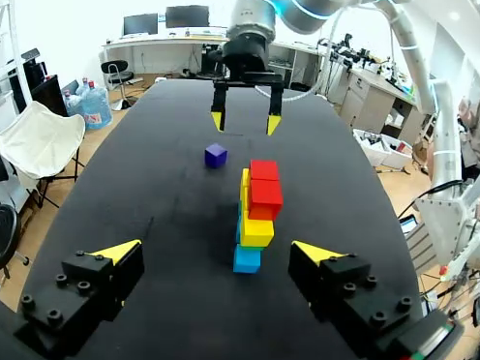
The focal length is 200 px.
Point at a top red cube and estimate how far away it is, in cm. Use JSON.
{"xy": [260, 169], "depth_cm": 22.3}
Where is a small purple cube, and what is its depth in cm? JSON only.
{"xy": [216, 155], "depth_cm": 37.6}
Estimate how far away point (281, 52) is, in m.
2.56
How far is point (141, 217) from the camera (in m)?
0.30
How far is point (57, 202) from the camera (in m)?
1.14
